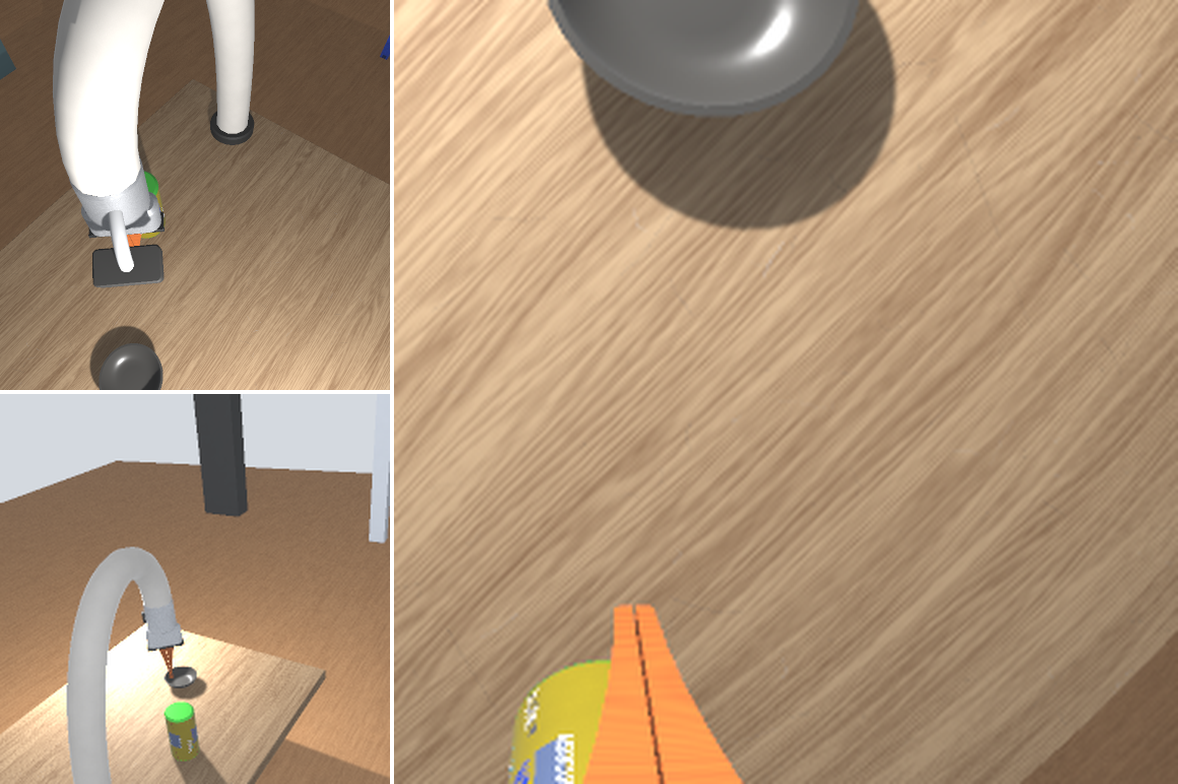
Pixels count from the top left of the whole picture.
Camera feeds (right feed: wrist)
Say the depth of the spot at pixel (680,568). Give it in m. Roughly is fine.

I'd say 0.27 meters.

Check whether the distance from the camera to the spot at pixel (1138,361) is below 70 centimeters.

yes

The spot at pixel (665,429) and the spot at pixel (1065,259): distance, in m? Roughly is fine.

About 0.15 meters, straight-line.

